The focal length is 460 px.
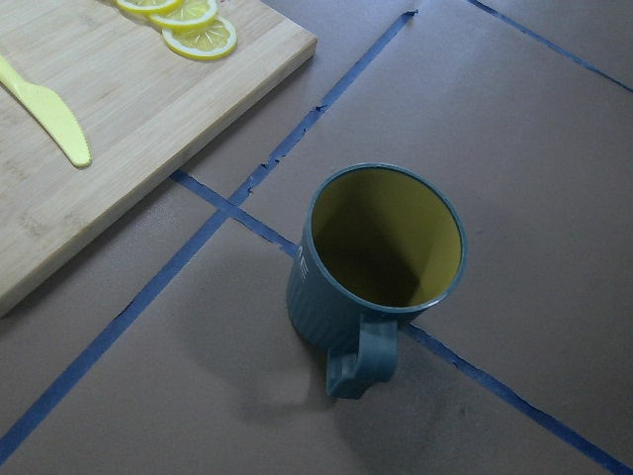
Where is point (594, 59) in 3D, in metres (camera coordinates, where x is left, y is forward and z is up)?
(-0.310, 0.511, 0.201)

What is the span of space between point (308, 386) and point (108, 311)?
127mm

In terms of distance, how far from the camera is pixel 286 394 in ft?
0.890

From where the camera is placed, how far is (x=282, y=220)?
329 millimetres

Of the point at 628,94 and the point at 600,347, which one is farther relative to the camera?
the point at 628,94

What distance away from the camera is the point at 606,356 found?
32.7 cm

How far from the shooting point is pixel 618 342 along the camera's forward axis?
33.5cm

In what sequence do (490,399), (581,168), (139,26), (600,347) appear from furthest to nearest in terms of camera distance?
(581,168), (139,26), (600,347), (490,399)

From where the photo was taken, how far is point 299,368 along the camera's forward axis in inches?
11.02

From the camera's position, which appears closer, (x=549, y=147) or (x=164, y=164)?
(x=164, y=164)

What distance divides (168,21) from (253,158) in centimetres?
13.7

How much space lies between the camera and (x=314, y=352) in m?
0.286

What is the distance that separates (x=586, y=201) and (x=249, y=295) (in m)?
0.304

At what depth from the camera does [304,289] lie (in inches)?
9.62

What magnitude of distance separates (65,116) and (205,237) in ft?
0.420

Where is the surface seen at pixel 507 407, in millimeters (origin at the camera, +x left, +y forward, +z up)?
(-122, 294, -107)

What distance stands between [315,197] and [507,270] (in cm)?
19.3

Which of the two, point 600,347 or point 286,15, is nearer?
point 600,347

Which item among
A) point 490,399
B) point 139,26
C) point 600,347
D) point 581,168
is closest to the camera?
point 490,399

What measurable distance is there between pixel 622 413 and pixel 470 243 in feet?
0.495

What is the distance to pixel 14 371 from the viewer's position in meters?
0.248

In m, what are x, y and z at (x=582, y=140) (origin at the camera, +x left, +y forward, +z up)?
(-0.254, 0.439, 0.096)

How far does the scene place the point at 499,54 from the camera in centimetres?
47.9
